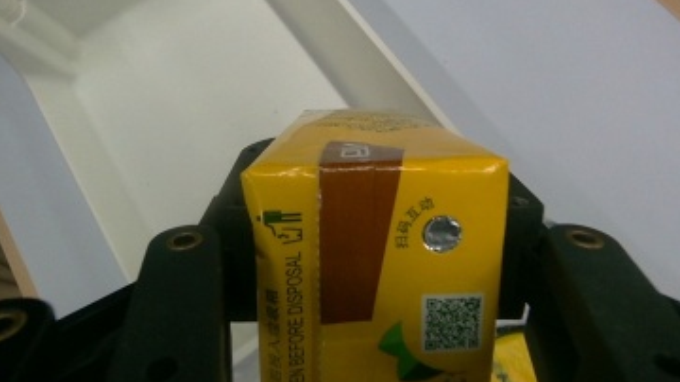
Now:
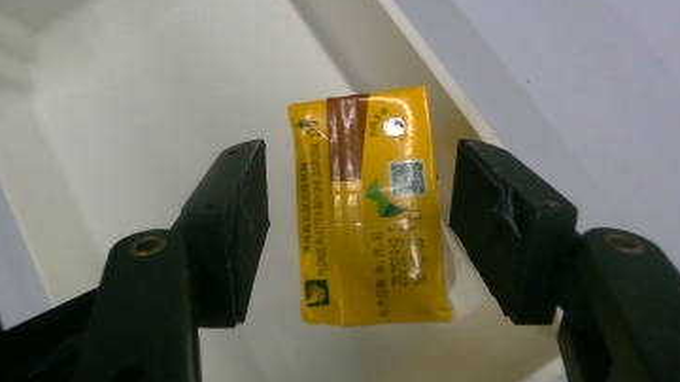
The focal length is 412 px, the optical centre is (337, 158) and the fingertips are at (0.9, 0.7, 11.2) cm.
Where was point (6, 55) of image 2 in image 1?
[58, 52]
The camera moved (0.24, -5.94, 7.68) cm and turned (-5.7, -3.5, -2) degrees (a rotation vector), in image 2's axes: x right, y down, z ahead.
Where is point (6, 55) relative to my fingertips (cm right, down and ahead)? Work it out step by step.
In image 1: (58, 52)
Lens distortion: small
With the camera's turn undone = (58, 52) rotated by (5.7, 3.5, 2) degrees = (90, 3)
Parallax in x = 90 − 6 = 84 px
Pixels from centre = 90 − 337 = -247 px
Depth = (focal length × move right − pixels from centre × move ahead) ÷ parallax = (412 × 0.24 − (-247) × 7.68) ÷ 84 = (98.88 − (-1896.96)) ÷ 84 = 1995.84 ÷ 84 = 23.8 cm
Right of the camera ≈ -19.3 cm
Down from the camera ≈ -6.0 cm
From the fingertips = (right, down, depth) − fingertips = (-19.3, -6.0, 23.8) − (0.9, 0.7, 11.2) = (-20.2, -6.7, 12.6) cm
Between the fingers? no
